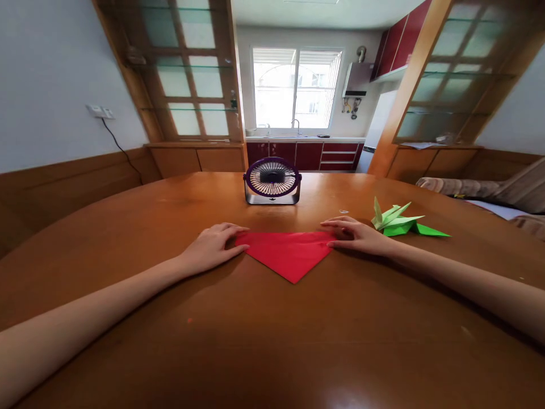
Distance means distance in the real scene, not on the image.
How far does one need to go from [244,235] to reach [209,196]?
0.884ft

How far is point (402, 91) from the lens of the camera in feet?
5.220

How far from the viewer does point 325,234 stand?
0.391 metres

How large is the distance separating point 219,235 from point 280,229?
0.181m

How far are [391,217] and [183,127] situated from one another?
7.027 feet

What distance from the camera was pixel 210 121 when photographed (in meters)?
1.819

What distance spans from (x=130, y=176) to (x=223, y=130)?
1.013 meters

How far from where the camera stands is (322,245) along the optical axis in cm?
35.6

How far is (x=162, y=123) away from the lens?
182.8 cm

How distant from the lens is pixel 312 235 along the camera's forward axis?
0.386 metres

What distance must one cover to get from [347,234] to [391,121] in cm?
202.1

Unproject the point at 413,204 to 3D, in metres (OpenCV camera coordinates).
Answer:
(0.461, 0.002, 0.574)

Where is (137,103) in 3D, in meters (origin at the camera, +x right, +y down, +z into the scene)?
(-1.132, -1.136, 1.577)

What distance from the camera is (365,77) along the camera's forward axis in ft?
9.193

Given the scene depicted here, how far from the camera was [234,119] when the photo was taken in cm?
167.2

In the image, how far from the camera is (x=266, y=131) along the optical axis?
3.186 metres

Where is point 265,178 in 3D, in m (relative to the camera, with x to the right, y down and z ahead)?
(-0.018, -0.099, 0.521)

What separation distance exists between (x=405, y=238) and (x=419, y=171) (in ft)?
6.527
